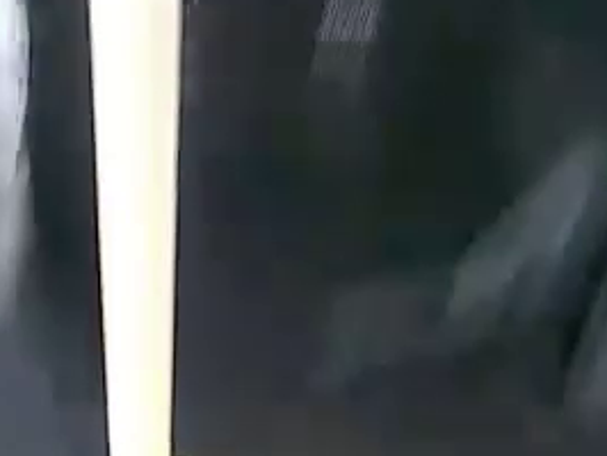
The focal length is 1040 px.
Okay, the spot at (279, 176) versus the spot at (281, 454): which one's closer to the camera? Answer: spot at (281, 454)
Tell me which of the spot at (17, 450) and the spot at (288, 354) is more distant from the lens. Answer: spot at (288, 354)
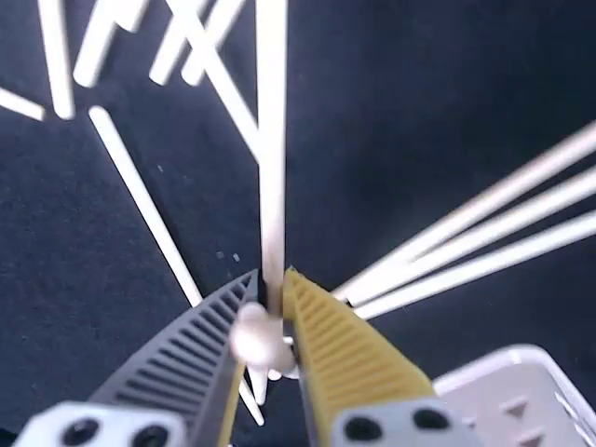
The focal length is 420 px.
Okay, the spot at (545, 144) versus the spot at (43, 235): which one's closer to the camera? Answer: spot at (545, 144)
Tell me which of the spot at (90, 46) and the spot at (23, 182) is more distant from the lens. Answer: spot at (23, 182)
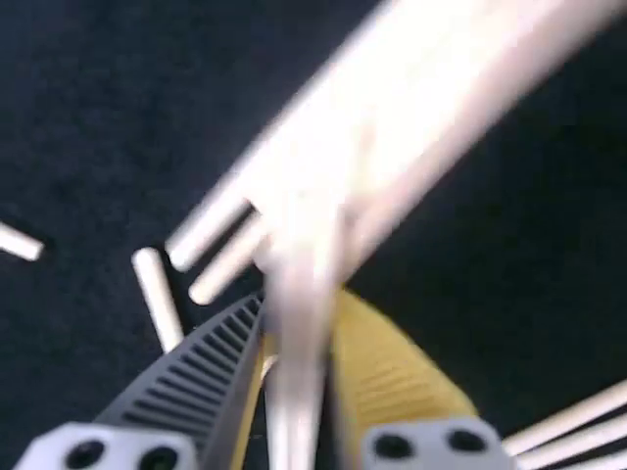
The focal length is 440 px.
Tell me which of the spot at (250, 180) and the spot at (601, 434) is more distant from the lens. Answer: spot at (601, 434)
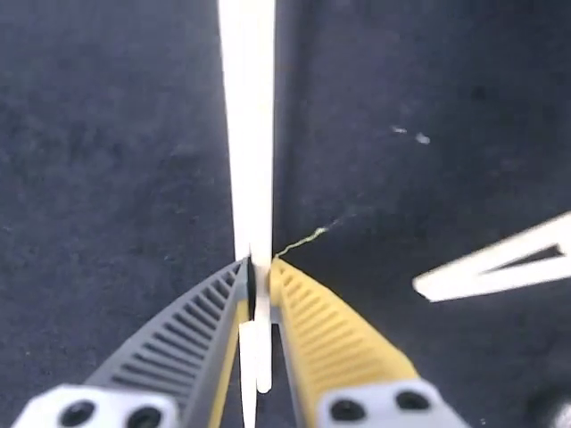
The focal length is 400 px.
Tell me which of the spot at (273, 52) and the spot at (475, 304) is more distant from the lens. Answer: spot at (475, 304)
